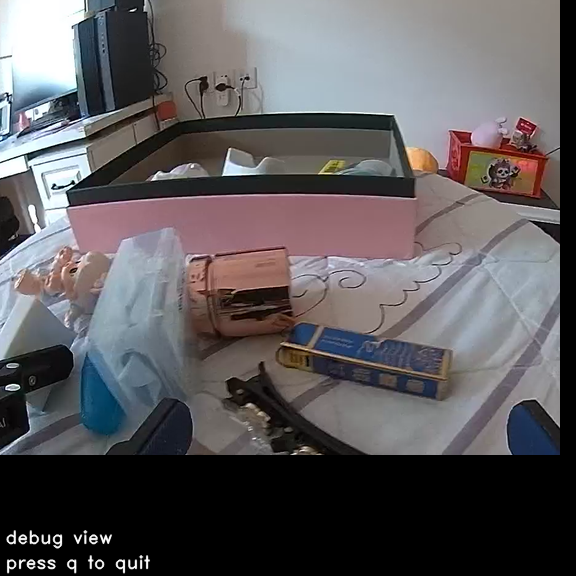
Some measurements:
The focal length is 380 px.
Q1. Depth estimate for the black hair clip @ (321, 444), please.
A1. 0.125m

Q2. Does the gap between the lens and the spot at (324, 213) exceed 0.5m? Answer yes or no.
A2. No

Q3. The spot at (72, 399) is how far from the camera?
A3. 0.159m

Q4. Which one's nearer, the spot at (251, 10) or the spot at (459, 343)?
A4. The spot at (459, 343)

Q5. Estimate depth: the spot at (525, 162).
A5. 1.074m

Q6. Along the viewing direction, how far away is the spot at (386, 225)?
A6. 0.244m

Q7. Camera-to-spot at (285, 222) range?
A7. 0.259m

